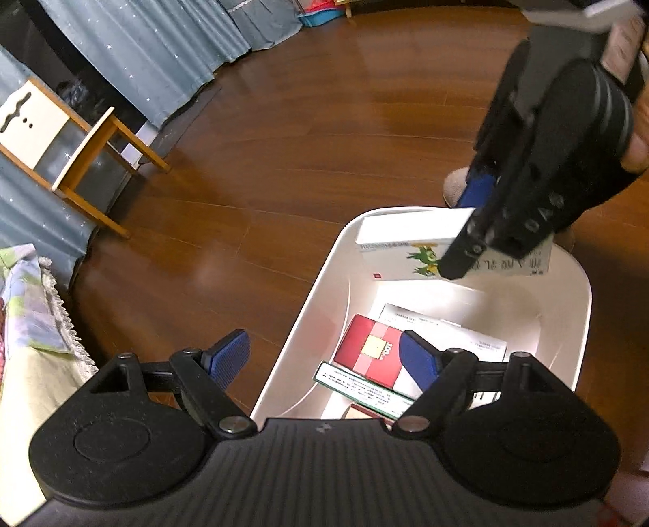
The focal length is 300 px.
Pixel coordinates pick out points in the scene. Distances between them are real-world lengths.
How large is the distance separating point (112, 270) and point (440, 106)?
4.395 feet

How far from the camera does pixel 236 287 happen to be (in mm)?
706

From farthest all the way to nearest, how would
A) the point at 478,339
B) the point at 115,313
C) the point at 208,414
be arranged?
the point at 115,313
the point at 478,339
the point at 208,414

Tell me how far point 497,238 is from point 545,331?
0.716 feet

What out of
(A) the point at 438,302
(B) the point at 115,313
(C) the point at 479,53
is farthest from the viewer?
(B) the point at 115,313

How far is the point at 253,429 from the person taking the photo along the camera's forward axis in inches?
2.36

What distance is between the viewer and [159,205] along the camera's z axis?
1.09m

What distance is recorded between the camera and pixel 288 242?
27.55 inches

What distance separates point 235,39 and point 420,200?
1744mm

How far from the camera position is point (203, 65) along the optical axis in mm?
1475

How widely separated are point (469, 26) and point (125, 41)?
67.43 inches

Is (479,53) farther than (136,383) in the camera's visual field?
Yes

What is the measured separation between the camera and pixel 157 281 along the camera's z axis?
861 mm

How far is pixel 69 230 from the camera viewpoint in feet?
3.78

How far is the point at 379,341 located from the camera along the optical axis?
23.3cm

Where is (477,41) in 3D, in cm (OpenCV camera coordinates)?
(56.3, -83.0, 79.1)

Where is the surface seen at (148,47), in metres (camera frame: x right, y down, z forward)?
(-0.995, -1.226, 1.158)

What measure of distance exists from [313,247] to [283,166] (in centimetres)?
32.1

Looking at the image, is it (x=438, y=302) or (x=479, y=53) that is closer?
(x=438, y=302)

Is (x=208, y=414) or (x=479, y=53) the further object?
(x=479, y=53)

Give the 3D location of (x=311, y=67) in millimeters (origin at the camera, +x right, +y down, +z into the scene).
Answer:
(-59, -859, 1117)

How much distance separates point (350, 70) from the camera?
0.97m

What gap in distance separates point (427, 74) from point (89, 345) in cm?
158.3
